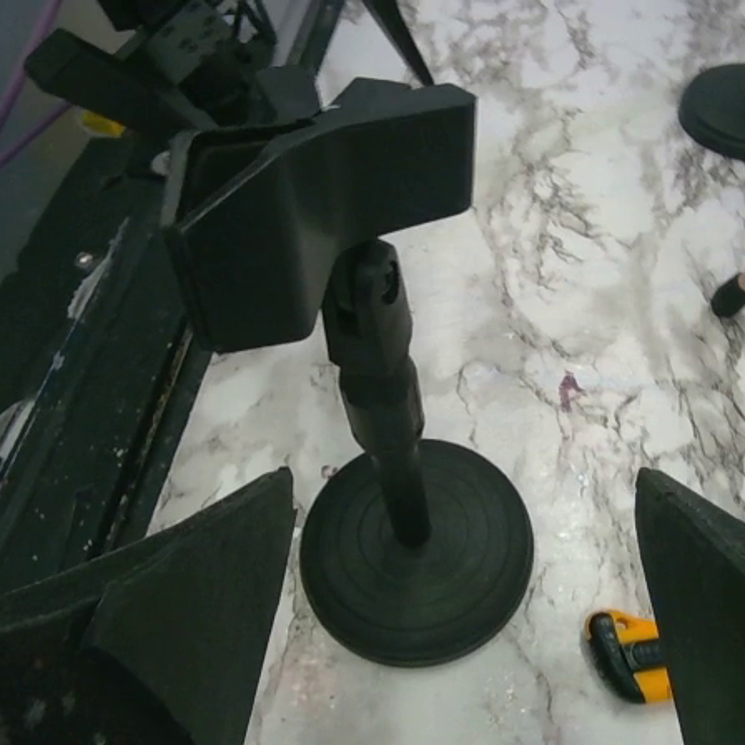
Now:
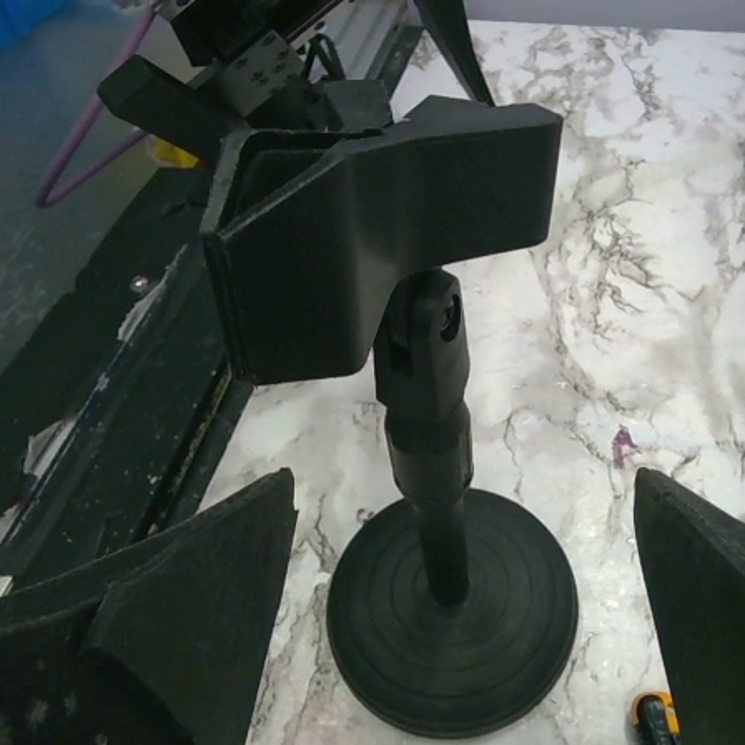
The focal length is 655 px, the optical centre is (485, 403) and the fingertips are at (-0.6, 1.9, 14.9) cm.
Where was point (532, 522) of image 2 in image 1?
[487, 467]
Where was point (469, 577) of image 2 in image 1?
[431, 521]
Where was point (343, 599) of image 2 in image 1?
[314, 550]
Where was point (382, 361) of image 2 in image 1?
[331, 326]
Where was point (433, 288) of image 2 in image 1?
[371, 256]
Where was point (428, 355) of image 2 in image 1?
[372, 317]
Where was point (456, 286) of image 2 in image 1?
[393, 253]
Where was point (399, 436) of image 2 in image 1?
[353, 393]
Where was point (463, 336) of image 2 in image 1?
[403, 298]
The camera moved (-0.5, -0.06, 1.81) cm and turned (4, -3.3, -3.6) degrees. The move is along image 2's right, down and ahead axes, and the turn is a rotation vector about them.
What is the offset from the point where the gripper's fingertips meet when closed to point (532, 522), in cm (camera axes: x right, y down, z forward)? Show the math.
Same point in image 1: (487, 467)
Lens distortion: small
Corrected for the turn = (487, 467) rotated by (-4, 3.3, 3.6) degrees = (519, 515)
Parallax in x = 519 - 532 = -13 px
Pixels from centre = 519 - 485 = 34 px
Depth = (focal length · move right - pixels from centre · move ahead) / parallax = (655 · (-0.5) - 34 · 1.81) / (-13) = (-327.5 - 61.54) / (-13) = -389.04 / (-13) = 29.9 cm
Right of the camera = (x - centre x) · depth / focal length = (532 - 485) · 29.9 / 655 = 2.1 cm
Down from the camera = (y - centre y) · depth / focal length = (522 - 403) · 29.9 / 655 = 5.4 cm
Offset = (right, down, depth) - fingertips = (2.1, 5.4, 29.9) - (-0.6, 1.9, 14.9) = (2.7, 3.5, 15.0) cm
Would closing now pinch that exact spot? no
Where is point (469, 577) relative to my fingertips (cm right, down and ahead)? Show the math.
Same point in image 1: (431, 521)
Lens distortion: small, but there's too little parallax to triangulate reliably
Estimated depth ≈ 28.1 cm
Right of the camera = (x - centre x) · depth / focal length = (469 - 485) · 28.1 / 655 = -0.7 cm
Down from the camera = (y - centre y) · depth / focal length = (577 - 403) · 28.1 / 655 = 7.5 cm
Offset = (right, down, depth) - fingertips = (-0.7, 7.5, 28.1) - (-0.6, 1.9, 14.9) = (-0.1, 5.6, 13.2) cm
Would closing now pinch that exact spot? no
